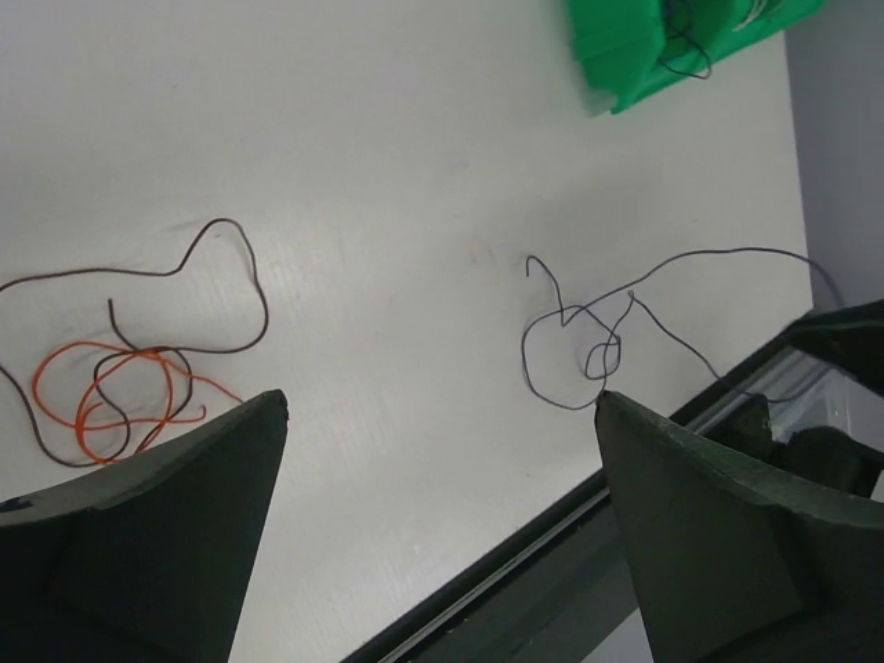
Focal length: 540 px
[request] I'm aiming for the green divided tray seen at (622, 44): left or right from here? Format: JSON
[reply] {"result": "right"}
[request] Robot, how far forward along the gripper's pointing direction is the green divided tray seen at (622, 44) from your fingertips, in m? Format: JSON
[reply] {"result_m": 0.356}
